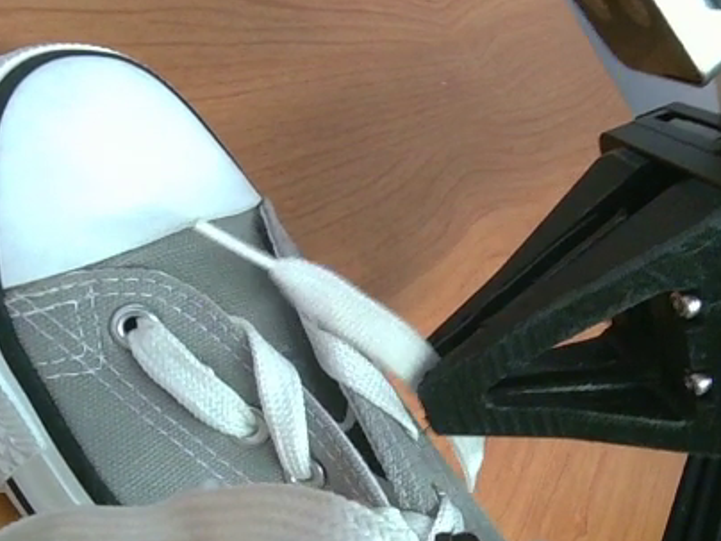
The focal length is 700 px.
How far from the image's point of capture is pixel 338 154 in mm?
288

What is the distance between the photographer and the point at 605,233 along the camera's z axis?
0.542 ft

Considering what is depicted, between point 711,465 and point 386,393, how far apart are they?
322mm

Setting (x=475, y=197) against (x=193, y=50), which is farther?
(x=475, y=197)

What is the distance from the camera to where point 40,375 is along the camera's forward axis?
0.141 metres

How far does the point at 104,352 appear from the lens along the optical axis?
145mm

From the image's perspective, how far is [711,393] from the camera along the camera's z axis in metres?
0.150

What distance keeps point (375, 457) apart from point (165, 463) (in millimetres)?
44

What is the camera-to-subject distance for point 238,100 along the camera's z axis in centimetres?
26.2

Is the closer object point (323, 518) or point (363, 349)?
point (323, 518)

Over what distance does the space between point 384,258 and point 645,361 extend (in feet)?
0.425

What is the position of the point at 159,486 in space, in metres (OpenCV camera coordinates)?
(-0.041, 0.044, 0.143)

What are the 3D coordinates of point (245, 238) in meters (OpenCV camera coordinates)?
(-0.027, -0.007, 0.171)

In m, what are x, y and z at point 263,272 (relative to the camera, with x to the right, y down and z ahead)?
(-0.022, 0.001, 0.166)

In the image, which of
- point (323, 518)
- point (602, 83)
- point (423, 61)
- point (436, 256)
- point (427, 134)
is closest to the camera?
point (323, 518)

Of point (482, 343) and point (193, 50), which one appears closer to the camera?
point (482, 343)

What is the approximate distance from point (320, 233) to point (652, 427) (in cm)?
14.2

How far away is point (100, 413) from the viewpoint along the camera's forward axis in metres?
0.142

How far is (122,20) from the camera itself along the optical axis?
242mm

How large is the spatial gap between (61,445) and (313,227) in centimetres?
13.6

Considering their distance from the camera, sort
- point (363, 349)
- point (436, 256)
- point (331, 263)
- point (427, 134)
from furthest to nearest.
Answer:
point (427, 134), point (436, 256), point (331, 263), point (363, 349)

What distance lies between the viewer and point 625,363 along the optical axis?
170 mm

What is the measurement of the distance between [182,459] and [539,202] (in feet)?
0.963
